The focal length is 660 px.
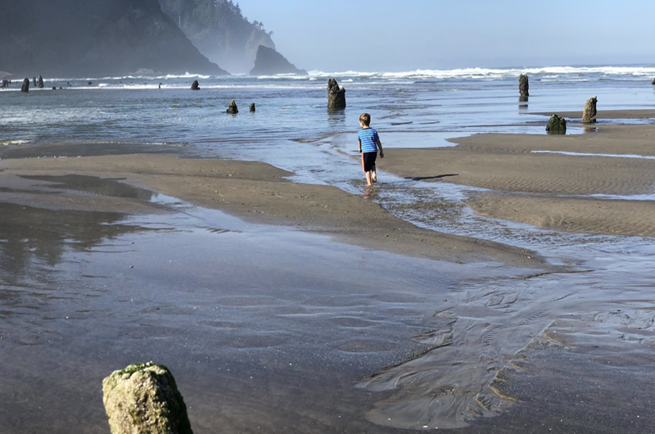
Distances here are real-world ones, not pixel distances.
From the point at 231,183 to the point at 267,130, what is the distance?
36.9ft

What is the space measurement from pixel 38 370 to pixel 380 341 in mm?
2142

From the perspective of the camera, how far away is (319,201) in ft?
31.9

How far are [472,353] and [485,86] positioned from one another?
58136 mm

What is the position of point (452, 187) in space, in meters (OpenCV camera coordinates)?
(2.08, -0.48, 10.96)

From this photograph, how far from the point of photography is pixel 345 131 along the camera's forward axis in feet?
69.9

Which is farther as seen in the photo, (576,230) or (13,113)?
(13,113)

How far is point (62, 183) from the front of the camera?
11.4 meters

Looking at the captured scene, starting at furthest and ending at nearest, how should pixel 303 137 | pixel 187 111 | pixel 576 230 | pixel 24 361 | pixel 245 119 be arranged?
1. pixel 187 111
2. pixel 245 119
3. pixel 303 137
4. pixel 576 230
5. pixel 24 361

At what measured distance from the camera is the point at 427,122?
79.5 ft

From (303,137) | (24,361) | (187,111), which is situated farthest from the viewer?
(187,111)

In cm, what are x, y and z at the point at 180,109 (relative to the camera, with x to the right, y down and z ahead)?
(-796, -583, 3569)

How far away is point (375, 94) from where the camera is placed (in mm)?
49344

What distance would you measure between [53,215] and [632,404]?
293 inches

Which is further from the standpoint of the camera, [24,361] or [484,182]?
[484,182]

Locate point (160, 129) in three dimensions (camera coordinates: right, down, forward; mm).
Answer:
(-5929, -3103, 23438)

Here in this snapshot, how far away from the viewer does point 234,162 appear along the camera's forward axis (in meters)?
14.1

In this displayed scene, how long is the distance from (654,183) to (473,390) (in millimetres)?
8714

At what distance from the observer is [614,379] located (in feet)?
12.6

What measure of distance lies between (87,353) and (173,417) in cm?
208

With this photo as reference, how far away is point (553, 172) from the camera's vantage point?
12172 mm

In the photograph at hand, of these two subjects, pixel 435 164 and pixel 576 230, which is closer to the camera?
pixel 576 230

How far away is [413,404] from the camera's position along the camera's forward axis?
11.6 ft
